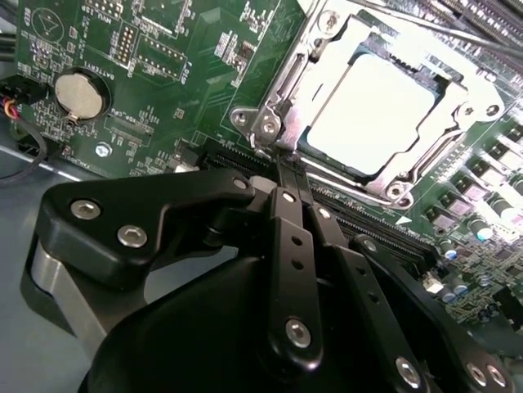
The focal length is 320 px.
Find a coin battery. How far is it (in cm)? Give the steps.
Location: (80, 93)
Opposite edges: (59, 108), (102, 79)
Size in pixels = sqrt((102 - 59)^2 + (108 - 79)^2) = 52 px
Real size: about 2.3 cm
Distance = focal length * real size / size in pixels = 320 * 2.3 / 52 = 14.2 cm
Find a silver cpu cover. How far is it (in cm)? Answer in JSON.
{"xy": [323, 60], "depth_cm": 12.5}
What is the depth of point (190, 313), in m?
0.065
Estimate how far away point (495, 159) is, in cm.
14.7
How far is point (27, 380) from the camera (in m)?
0.240
